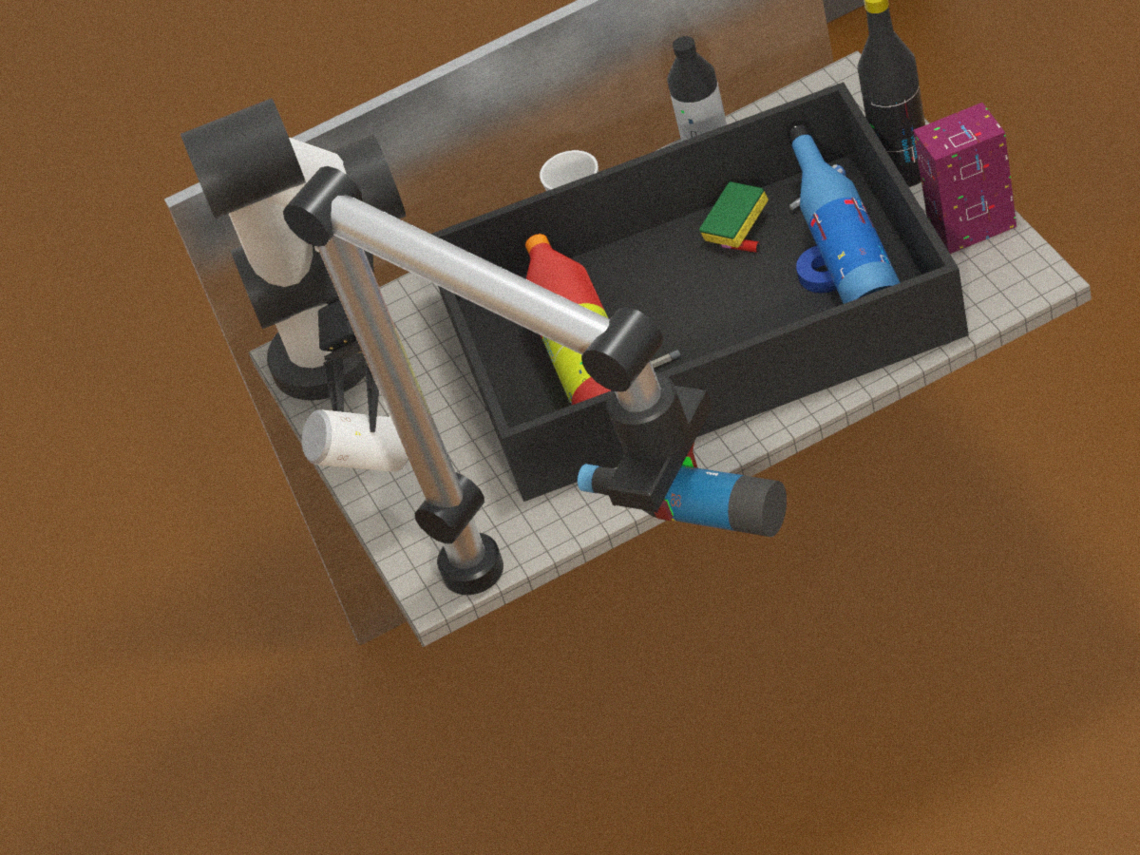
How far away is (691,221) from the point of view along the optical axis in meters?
3.66

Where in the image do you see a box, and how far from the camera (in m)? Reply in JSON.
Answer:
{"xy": [965, 177], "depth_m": 3.437}

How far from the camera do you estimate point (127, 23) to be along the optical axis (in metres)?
5.56

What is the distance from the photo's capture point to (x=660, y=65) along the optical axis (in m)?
3.84

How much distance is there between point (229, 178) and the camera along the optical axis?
3.21m

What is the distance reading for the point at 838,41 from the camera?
199.08 inches

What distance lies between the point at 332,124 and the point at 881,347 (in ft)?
2.69

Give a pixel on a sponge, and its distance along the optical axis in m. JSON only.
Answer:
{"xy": [733, 214], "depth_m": 3.589}

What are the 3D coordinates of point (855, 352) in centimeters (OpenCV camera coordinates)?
(35.6, -9.3, 337.9)

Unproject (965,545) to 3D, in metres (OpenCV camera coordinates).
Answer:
(0.613, 0.183, 4.193)

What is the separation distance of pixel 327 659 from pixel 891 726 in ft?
3.02

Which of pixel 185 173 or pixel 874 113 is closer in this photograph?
pixel 874 113

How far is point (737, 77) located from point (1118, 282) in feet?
3.02

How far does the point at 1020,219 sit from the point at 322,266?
2.988ft

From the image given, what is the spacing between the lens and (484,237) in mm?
3593

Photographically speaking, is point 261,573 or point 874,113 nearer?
point 874,113

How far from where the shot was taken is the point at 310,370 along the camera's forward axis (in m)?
3.58

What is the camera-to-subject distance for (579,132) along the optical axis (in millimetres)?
3853

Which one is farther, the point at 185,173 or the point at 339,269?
the point at 185,173
